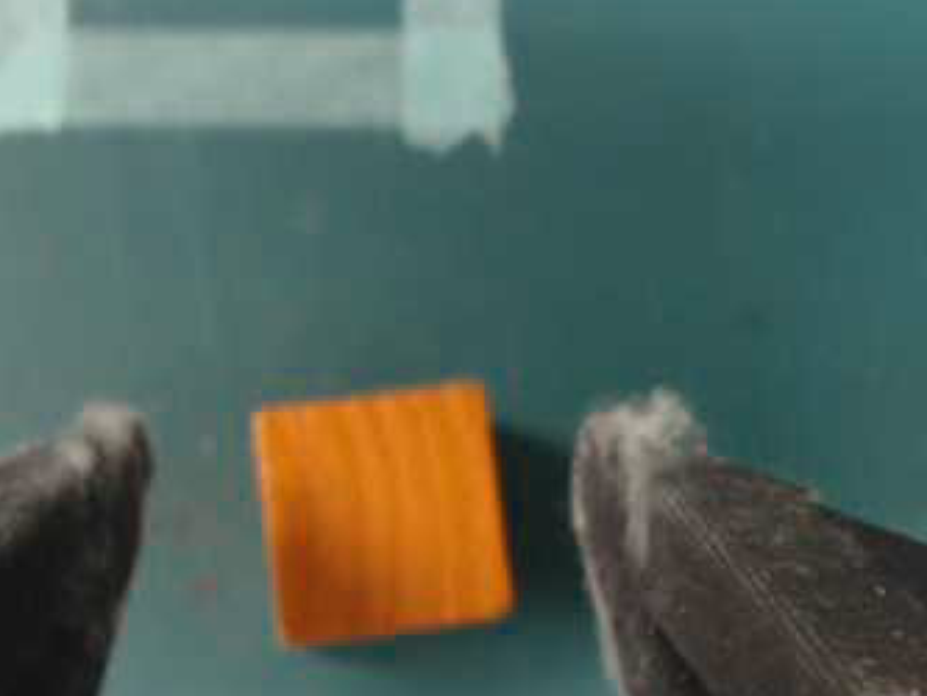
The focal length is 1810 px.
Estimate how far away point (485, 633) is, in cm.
21.7
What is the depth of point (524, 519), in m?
0.220
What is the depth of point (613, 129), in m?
0.230
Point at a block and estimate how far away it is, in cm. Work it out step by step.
Position in the image: (382, 513)
Edge pixels: (266, 529), (501, 501)
Span in pixels = sqrt((501 - 266)^2 + (529 - 501)^2) = 237 px
True span ≈ 2.4 cm
Distance from the camera = focal length * true span / span in pixels = 1810 * 2.4 / 237 = 18.3 cm
